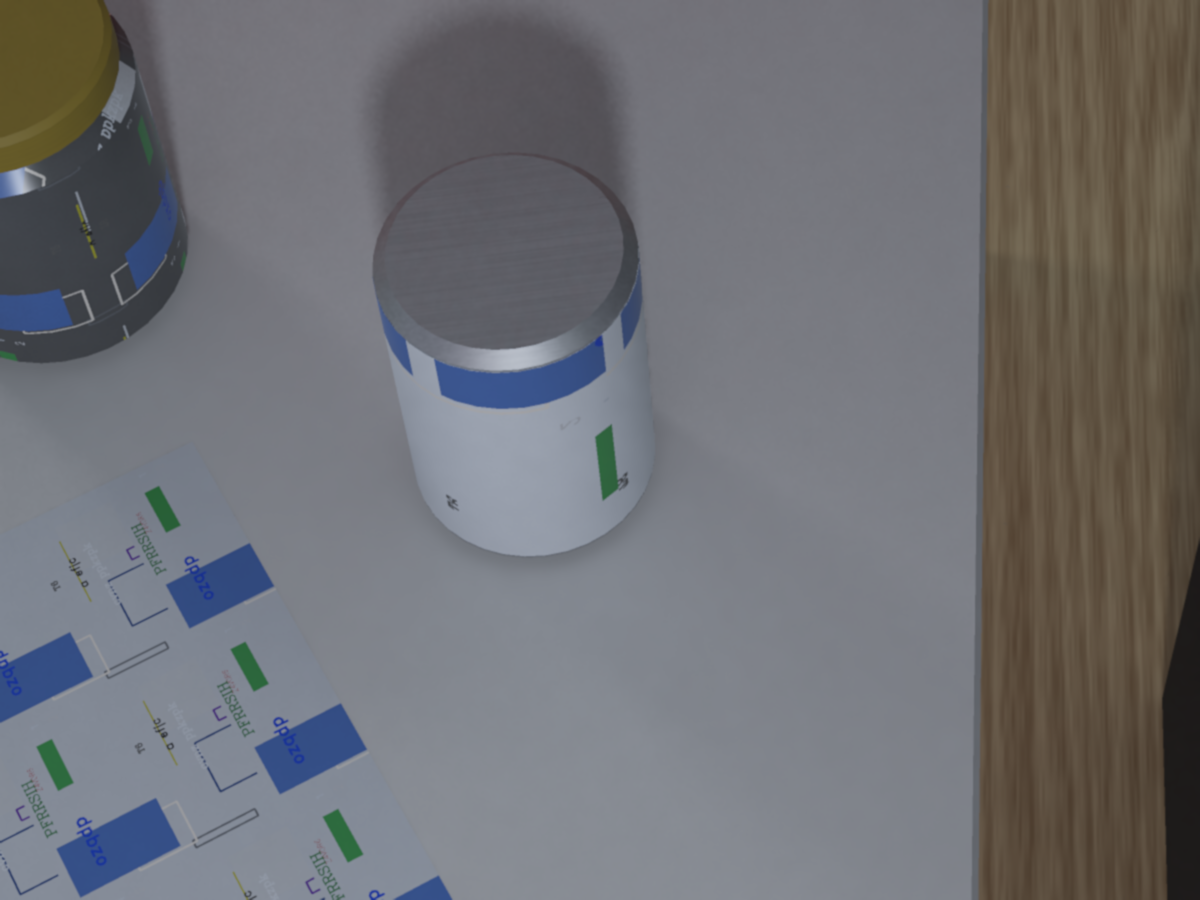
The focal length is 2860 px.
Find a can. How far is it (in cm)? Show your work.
Location: (519, 351)
Edges: (395, 379), (645, 329)
Span in pixels = √((645 − 395)² + (379 − 329)²) = 255 px
Real span ≈ 7.2 cm
Depth = focal length × real span / span in pixels = 2860 × 7.2 / 255 = 80.8 cm
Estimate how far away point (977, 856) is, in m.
0.806
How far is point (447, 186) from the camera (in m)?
0.801
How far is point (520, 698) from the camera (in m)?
0.839
